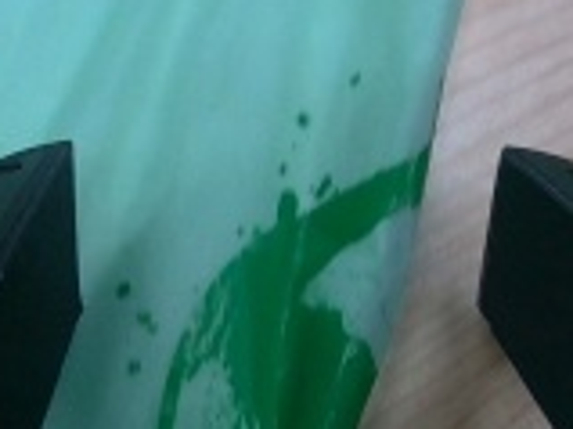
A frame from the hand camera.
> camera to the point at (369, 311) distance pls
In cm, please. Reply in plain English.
11.1 cm or so.
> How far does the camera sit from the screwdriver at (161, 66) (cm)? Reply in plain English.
This photo doesn't show any screwdriver.
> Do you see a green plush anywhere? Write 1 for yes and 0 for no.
0
